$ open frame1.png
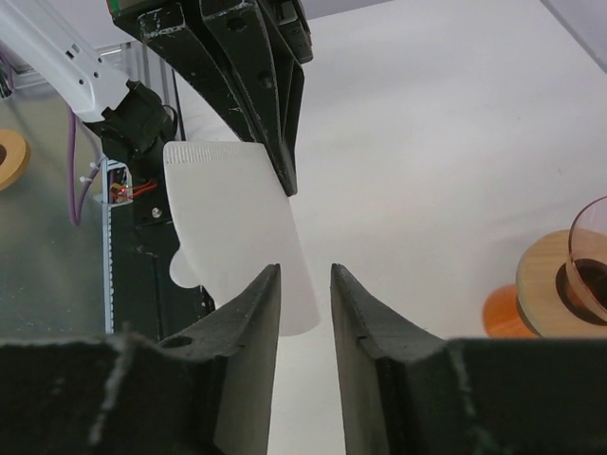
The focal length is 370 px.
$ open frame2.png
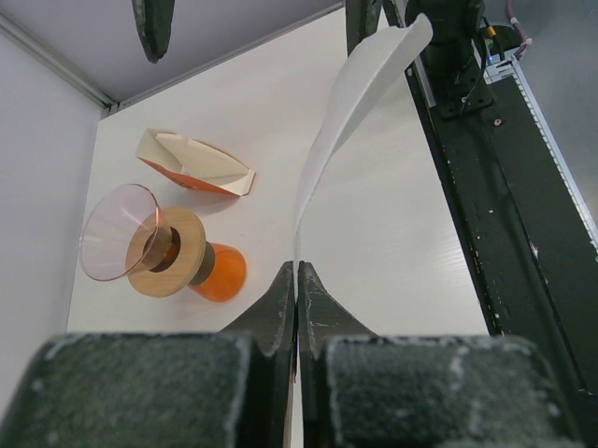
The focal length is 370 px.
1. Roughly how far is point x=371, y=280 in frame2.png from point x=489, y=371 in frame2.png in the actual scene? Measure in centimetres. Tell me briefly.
46.6 cm or so.
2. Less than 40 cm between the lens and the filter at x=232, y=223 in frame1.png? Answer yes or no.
Yes
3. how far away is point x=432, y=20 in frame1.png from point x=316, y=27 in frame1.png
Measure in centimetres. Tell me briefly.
Roughly 21.8 cm.
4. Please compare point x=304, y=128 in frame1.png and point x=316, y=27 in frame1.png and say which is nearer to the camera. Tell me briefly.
Point x=304, y=128 in frame1.png, it seems.
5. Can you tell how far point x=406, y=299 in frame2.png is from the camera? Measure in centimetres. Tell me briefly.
Estimated at 46.3 cm.
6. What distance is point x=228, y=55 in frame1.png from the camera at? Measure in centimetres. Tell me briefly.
Estimated at 16.8 cm.
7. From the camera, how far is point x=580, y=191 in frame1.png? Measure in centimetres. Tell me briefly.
Roughly 52.0 cm.
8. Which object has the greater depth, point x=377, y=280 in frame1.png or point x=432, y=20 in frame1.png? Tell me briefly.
Point x=432, y=20 in frame1.png is farther.
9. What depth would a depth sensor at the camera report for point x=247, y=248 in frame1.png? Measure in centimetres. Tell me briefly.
That's 19.6 cm.
